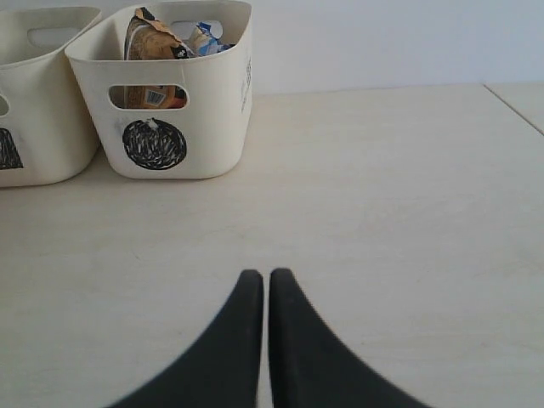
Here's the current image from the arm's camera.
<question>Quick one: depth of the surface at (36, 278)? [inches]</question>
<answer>14.4 in</answer>
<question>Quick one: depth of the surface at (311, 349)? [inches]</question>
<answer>3.0 in</answer>
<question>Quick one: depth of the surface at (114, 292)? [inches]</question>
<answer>13.7 in</answer>
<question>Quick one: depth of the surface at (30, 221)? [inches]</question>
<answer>17.0 in</answer>
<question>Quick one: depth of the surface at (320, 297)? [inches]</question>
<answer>13.1 in</answer>
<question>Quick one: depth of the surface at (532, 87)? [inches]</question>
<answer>25.7 in</answer>
